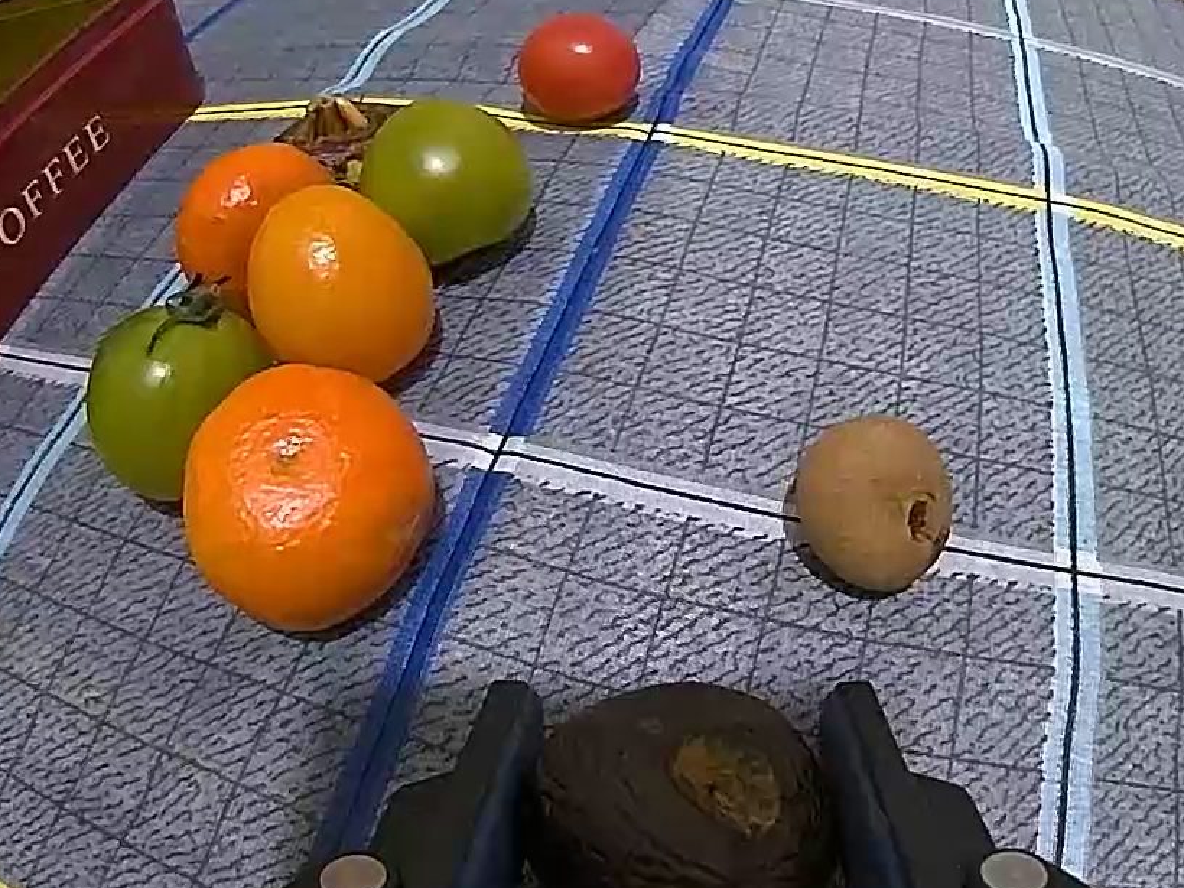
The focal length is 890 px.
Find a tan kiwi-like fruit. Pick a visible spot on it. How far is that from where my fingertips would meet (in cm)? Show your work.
Where the fingertips would meet: at (682, 724), depth ≈ 12.9 cm
Tan kiwi-like fruit: at (872, 500), depth ≈ 12.7 cm
Forward = object depth − fingertip depth = 12.7 − 12.9 = -0.2 cm
Right of the fingertips ≈ 2.8 cm
Down from the fingertips ≈ -3.3 cm
Straight-line distance = √(forward² + right² + down²) = √((-0.2)² + 2.8² + (-3.3)²) = 4.3 cm
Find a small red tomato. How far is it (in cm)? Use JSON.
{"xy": [579, 67], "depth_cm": 20.6}
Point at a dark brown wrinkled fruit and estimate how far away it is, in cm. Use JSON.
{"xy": [685, 807], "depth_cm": 9.4}
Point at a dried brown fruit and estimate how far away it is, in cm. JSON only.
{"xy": [338, 129], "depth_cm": 18.6}
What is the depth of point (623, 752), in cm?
10.0
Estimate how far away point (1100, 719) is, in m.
0.13
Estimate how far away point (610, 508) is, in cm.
15.1
